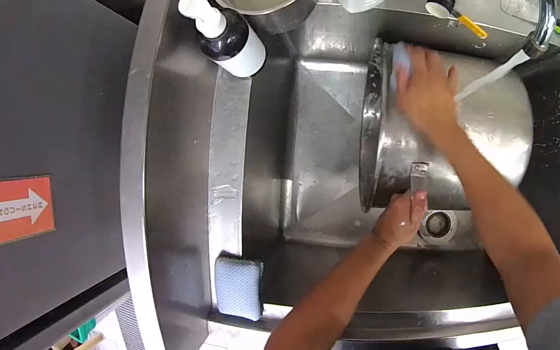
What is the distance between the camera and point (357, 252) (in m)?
0.461

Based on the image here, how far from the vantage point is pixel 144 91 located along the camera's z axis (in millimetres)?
307

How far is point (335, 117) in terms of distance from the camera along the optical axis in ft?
2.630

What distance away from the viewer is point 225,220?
490mm

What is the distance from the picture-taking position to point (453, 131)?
364 millimetres

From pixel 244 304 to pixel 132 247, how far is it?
222 millimetres

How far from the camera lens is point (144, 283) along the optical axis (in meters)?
0.331

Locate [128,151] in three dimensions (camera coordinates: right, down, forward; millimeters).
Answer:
(-176, -23, 315)

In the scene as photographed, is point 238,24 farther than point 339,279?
No

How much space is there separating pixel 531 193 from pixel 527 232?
0.394 metres

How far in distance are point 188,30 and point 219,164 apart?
21.3 cm

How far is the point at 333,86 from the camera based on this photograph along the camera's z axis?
0.784m

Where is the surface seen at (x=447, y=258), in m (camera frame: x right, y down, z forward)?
(0.456, 0.248, 0.729)

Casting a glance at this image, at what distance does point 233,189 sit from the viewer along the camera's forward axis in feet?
1.586

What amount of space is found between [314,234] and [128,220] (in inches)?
22.70

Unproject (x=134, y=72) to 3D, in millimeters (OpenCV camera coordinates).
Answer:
(-174, -109, 304)

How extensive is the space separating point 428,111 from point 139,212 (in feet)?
1.311

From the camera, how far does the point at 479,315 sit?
0.917 m

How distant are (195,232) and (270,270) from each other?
0.381m
